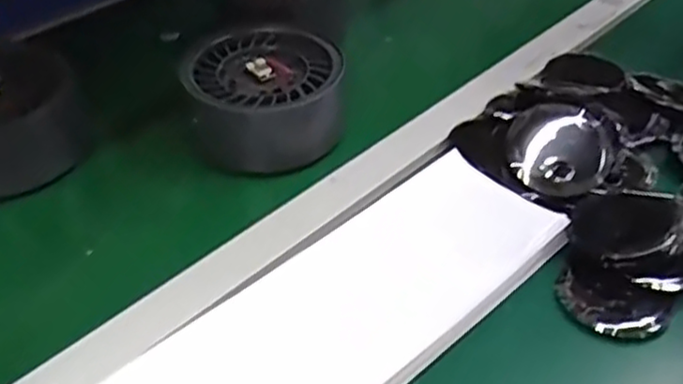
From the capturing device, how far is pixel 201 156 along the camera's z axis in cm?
61.5

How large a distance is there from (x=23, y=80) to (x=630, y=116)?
0.529 meters

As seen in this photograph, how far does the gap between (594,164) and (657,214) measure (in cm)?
6.7

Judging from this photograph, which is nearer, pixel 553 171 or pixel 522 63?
pixel 553 171

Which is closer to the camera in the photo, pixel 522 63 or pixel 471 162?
pixel 471 162

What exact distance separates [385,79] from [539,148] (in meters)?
0.277

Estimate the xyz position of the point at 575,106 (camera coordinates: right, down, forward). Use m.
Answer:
(0.193, -0.071, 0.582)

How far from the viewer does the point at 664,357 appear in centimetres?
71.4

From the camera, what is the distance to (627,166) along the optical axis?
584mm

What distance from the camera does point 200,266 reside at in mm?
546

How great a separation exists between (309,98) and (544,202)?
0.679 feet

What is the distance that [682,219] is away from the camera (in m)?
0.517

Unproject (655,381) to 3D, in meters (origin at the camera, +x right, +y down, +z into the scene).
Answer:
(0.325, 0.197, 0.728)

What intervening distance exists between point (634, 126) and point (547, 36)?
156 mm

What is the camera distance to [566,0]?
118.7 cm

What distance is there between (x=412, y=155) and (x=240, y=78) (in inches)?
6.60

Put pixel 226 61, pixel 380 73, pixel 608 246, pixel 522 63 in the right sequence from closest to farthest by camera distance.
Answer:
pixel 608 246, pixel 226 61, pixel 522 63, pixel 380 73

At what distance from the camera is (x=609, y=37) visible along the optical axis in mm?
788

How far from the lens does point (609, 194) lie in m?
0.553

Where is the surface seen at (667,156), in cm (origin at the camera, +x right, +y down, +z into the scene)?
(27.6, -3.0, 59.8)

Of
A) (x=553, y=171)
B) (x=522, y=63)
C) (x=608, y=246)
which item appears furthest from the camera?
(x=522, y=63)

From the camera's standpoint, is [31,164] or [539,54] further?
[539,54]

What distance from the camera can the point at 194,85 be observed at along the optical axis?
1.896 ft
